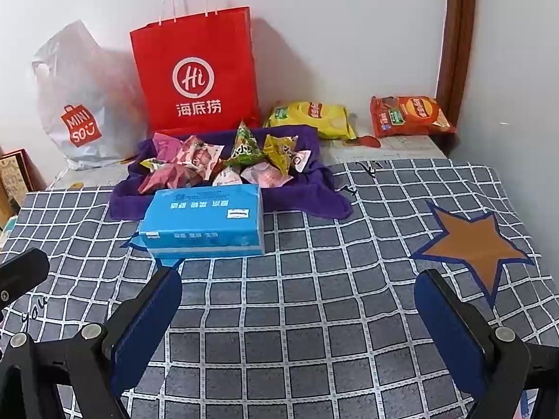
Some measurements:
To fit around the blue tissue pack, the fingers should spread 9.6 centimeters.
In this image, the depth of the white plastic shopping bag located at (91, 107) is roughly 47.2 centimeters.
The photo places the yellow chip bag located at (328, 118) at a depth of 61.6 centimeters.
In this image, the depth of the red-orange chip bag located at (403, 113) is roughly 62.8 centimeters.
